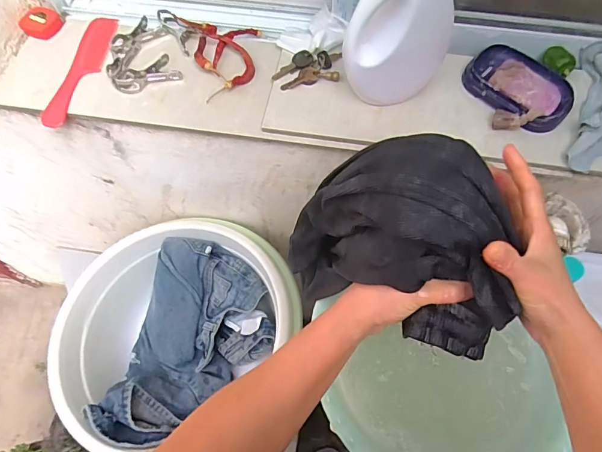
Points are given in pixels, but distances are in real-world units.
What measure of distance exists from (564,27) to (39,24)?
2.544ft

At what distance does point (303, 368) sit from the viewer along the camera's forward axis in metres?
0.334

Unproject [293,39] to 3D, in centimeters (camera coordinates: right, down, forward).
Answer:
(-1.0, -27.9, 61.2)

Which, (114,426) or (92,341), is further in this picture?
(92,341)

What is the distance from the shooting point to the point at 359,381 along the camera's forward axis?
537 millimetres

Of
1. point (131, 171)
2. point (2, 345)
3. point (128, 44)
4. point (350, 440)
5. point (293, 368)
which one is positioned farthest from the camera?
point (2, 345)

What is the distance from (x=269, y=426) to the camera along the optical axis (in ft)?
1.045

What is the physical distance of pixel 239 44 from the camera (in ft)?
2.039

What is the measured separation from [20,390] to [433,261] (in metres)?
1.541

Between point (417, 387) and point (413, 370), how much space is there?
0.89 inches

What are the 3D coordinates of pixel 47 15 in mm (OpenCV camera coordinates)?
(-378, -315, 649)

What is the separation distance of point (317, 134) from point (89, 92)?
329 millimetres

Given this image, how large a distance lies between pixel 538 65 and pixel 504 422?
1.620 ft

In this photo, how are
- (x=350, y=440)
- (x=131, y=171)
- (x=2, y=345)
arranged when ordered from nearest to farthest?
1. (x=350, y=440)
2. (x=131, y=171)
3. (x=2, y=345)

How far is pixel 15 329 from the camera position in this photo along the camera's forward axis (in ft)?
4.837

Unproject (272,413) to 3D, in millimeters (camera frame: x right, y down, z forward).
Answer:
(-21, 146, 320)

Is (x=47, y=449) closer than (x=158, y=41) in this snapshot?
No

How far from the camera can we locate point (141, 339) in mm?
840

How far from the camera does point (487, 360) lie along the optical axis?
54.6 centimetres

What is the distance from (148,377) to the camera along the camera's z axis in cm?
77.3

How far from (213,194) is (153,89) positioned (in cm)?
20.1

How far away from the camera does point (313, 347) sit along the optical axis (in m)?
0.341

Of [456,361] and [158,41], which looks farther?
[158,41]
